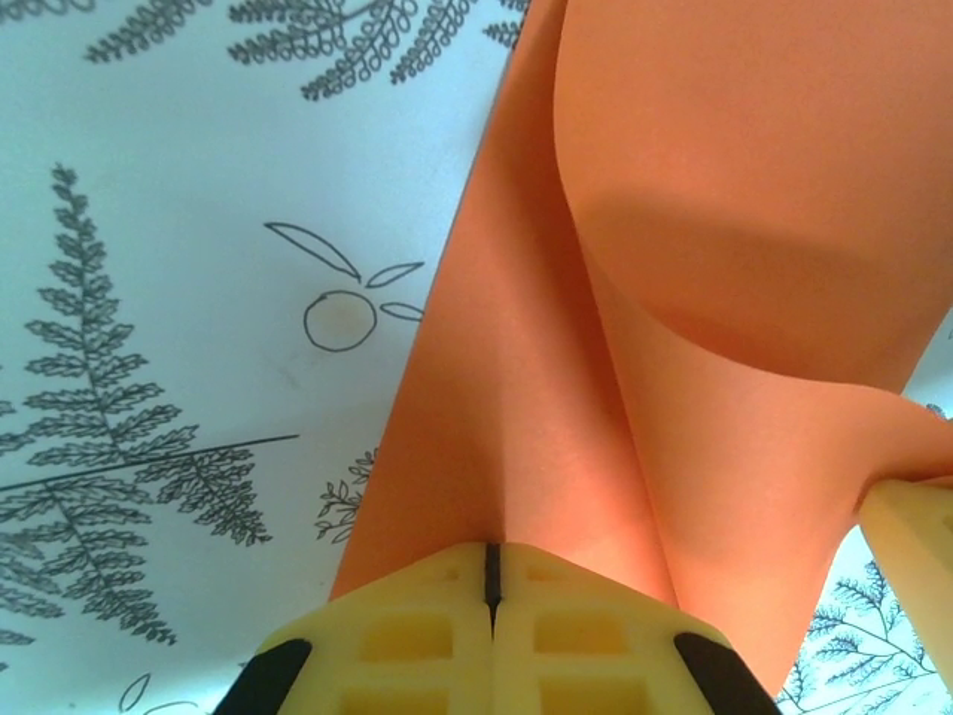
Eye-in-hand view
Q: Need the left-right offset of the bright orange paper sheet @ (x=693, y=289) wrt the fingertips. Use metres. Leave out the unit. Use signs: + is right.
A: +0.029
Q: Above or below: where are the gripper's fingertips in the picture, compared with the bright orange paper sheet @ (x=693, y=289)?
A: below
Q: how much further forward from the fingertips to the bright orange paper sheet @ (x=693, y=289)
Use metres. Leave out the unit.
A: 0.012
